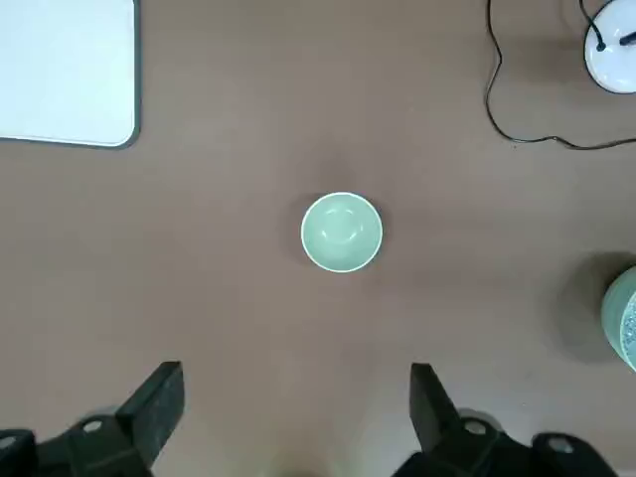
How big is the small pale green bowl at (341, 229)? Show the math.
Actual span ≈ 12.1 cm
Edge pixels: (301, 232), (382, 232)
Apparent span = 382 - 301 = 81 px
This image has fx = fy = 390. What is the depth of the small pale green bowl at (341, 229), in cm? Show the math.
Distance from the camera = focal length × actual span / apparent span = 390 × 12.1 / 81 = 58.3 cm
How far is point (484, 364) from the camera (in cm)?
66.9
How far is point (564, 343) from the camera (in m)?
0.661
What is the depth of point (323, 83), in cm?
58.3
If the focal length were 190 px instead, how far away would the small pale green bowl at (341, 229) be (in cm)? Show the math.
Distance from the camera = focal length × actual span / apparent span = 190 × 12.1 / 81 = 28.4 cm
